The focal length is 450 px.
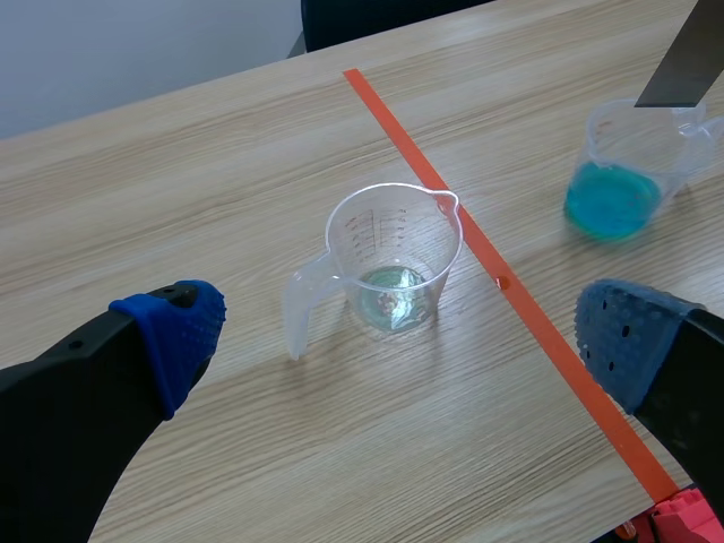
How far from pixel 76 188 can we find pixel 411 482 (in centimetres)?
44.0

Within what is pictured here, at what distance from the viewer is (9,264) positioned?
412 millimetres

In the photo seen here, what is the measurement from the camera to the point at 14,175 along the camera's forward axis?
0.477 m

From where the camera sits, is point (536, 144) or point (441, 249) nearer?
point (441, 249)

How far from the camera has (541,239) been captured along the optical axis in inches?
15.84

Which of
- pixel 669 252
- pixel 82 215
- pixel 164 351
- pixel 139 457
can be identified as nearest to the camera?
pixel 164 351

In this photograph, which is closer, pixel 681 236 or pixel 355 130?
pixel 681 236

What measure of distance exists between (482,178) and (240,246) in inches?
9.71

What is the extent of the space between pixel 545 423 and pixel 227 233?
316 mm

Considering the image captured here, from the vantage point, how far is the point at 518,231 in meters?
0.408

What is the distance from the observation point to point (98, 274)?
0.402 m

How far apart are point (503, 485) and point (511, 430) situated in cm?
3.8

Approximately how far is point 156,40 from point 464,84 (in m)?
0.775

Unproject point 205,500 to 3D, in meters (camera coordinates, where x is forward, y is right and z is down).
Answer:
(0.298, -0.108, 0.149)

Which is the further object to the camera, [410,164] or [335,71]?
[335,71]

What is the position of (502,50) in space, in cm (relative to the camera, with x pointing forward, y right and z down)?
(56.9, 17.7, -29.7)

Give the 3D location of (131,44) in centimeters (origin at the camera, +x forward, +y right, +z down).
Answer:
(89.9, -47.8, -48.2)

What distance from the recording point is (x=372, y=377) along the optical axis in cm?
33.9

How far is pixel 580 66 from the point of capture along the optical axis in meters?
0.544

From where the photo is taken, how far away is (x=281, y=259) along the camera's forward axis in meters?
0.403

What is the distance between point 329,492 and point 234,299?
17.6cm

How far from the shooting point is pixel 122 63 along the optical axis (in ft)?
2.903

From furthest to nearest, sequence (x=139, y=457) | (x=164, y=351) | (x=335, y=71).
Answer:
(x=335, y=71) > (x=139, y=457) > (x=164, y=351)
